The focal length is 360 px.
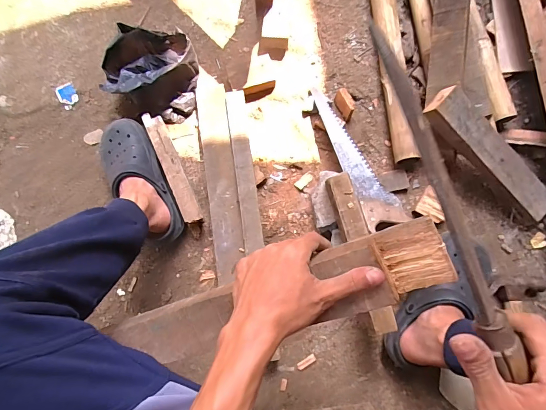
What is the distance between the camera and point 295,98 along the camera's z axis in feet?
2.595

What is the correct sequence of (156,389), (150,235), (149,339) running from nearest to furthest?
(156,389) < (149,339) < (150,235)

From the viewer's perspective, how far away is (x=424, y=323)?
2.081 feet

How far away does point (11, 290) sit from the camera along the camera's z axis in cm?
28.0

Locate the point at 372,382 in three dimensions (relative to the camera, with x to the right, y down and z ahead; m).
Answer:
(0.191, 0.345, 0.713)

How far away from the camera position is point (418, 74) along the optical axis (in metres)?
0.820

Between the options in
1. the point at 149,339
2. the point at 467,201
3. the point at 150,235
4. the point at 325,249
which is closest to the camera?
the point at 325,249

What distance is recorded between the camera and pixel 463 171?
2.511 ft

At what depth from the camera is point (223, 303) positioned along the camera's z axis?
39.5 centimetres

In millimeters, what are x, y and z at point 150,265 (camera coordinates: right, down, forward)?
(-265, 130, 749)

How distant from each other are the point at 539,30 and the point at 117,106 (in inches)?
33.77

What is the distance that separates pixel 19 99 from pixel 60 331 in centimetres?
71.4

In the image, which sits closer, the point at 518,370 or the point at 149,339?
the point at 518,370

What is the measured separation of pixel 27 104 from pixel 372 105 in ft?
2.528

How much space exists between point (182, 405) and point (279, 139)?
601 millimetres

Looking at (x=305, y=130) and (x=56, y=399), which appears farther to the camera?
(x=305, y=130)

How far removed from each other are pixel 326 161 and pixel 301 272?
0.479 metres

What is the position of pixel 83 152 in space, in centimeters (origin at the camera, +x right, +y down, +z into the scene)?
(-42.4, -11.7, 75.9)

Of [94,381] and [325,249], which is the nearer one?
[94,381]

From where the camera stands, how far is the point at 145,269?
29.45 inches

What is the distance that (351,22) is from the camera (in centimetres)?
81.7

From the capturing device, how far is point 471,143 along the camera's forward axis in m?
0.673

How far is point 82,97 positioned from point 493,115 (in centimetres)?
86.5
